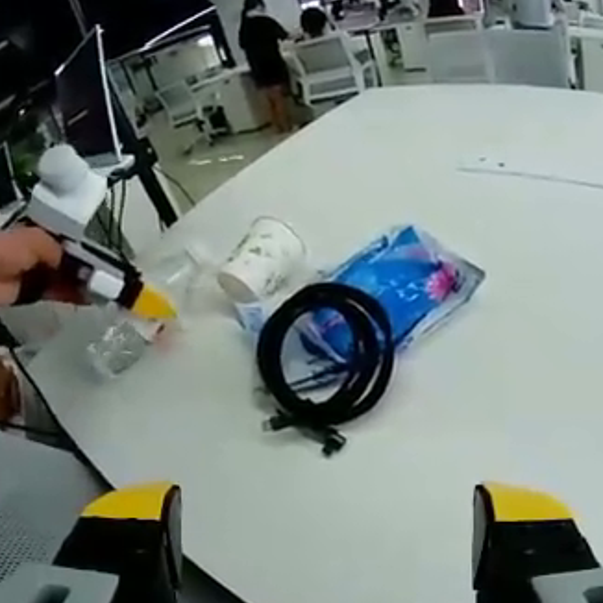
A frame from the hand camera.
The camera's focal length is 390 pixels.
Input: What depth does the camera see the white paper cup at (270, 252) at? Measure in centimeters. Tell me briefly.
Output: Roughly 39.2 cm.
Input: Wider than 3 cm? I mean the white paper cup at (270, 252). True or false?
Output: true
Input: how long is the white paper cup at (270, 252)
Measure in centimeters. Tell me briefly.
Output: My estimate is 9.4 cm.
